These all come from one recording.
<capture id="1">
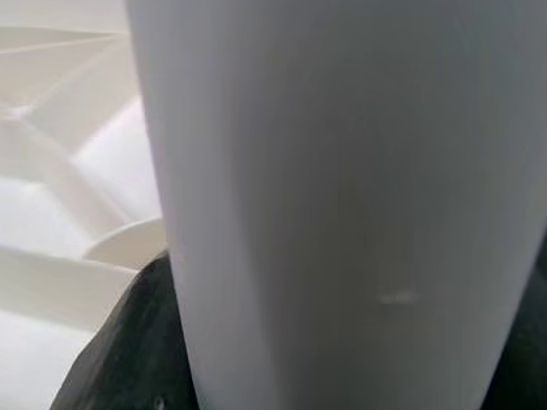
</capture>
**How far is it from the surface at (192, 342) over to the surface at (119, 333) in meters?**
0.009 m

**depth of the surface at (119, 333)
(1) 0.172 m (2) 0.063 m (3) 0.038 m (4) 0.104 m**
(2)

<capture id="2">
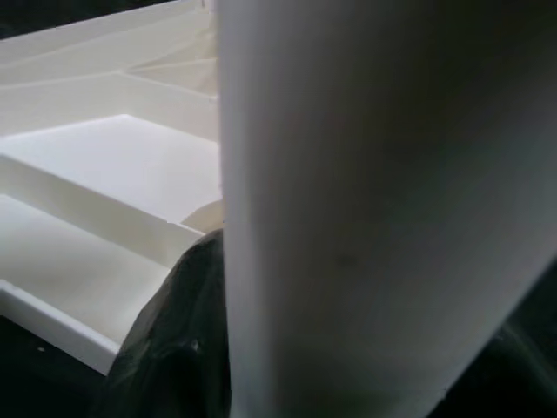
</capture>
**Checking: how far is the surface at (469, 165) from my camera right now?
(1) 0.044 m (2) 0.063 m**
(1)

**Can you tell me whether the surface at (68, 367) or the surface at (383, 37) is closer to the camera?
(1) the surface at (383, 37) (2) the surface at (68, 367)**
(1)

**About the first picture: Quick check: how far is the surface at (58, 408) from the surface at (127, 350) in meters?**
0.010 m

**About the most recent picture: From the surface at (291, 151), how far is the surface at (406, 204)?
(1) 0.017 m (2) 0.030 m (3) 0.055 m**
(1)

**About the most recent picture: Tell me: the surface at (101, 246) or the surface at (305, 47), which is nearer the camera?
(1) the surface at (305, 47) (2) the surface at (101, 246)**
(1)

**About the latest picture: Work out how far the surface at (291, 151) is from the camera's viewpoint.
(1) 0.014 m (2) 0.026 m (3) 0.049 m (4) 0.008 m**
(3)

